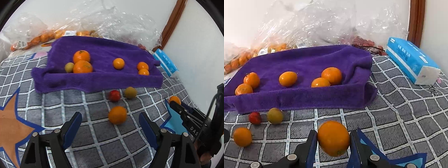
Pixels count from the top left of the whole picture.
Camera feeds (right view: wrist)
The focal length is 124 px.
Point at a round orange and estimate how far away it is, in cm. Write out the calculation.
Location: (333, 138)
Endpoints: (318, 141), (349, 135)
Size in pixels = sqrt((349 - 318)**2 + (141 - 135)**2) = 32 px
Actual size ~ 2.8 cm
Depth = focal length * actual size / size in pixels = 124 * 2.8 / 32 = 10.8 cm
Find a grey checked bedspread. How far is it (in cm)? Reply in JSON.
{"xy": [421, 119], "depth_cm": 17.3}
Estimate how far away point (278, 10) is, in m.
0.31
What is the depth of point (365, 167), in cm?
6.7
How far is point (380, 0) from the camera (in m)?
0.36
